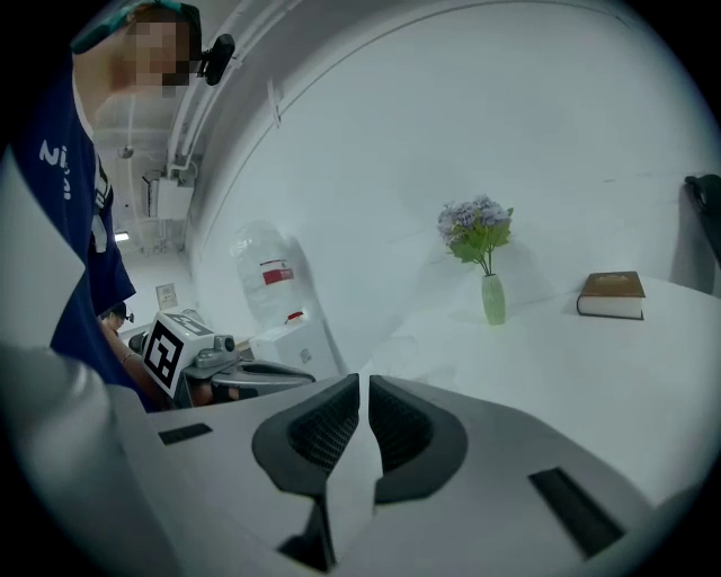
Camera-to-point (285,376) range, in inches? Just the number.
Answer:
6.5
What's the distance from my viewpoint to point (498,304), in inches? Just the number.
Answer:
14.4
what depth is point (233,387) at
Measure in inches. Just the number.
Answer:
5.1
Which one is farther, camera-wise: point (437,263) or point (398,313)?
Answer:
point (398,313)
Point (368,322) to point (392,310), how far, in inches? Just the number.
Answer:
5.2
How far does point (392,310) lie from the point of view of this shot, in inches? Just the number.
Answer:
26.4
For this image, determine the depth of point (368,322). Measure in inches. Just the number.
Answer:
29.3
